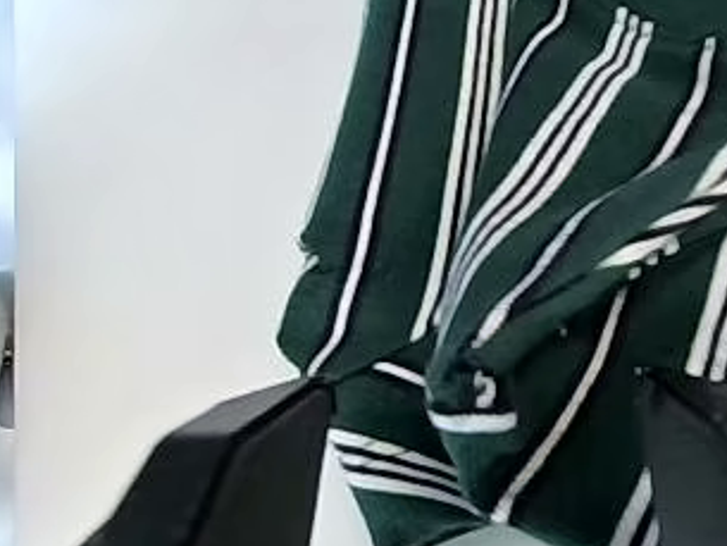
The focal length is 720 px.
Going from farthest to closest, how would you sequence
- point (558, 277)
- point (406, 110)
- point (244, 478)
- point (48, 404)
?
point (48, 404), point (406, 110), point (558, 277), point (244, 478)

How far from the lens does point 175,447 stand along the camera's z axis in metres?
0.077

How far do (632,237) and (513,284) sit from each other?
22mm

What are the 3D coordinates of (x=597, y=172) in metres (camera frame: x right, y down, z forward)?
(0.045, -0.019, 0.134)

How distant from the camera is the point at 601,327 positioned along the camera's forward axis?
0.390ft

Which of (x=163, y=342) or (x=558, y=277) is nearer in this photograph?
(x=558, y=277)

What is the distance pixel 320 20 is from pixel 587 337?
0.152 metres

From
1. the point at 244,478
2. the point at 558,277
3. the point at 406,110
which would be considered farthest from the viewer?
the point at 406,110

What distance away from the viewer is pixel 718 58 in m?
0.135

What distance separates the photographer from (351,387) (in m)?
0.138

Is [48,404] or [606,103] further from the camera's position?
[48,404]

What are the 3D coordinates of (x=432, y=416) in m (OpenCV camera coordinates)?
(0.012, 0.025, 0.124)

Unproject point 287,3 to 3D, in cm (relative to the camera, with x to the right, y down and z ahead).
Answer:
(-2.3, -8.6, 24.7)

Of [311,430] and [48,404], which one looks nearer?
[311,430]

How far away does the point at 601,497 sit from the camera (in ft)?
0.364

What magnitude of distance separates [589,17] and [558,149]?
0.037 m

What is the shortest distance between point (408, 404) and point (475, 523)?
0.95 inches

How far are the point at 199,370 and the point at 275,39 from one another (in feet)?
0.357

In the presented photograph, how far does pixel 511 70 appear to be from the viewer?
164 mm

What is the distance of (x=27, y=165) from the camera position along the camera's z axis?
29.3 cm

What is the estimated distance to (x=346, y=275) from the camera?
6.21 inches

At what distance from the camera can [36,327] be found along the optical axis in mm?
250

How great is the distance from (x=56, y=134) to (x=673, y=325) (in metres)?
0.244
